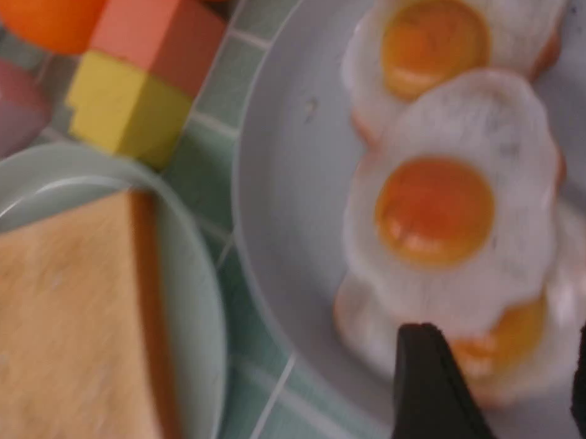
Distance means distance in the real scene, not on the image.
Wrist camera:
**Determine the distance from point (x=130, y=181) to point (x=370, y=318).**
12.6 cm

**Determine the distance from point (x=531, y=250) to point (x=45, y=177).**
22.2 cm

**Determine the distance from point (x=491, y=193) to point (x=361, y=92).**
6.9 cm

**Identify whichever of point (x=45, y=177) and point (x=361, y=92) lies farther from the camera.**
point (x=45, y=177)

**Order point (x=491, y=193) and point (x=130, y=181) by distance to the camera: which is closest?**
point (x=491, y=193)

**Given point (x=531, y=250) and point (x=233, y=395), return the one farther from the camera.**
point (x=233, y=395)

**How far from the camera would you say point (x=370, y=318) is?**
21.3 cm

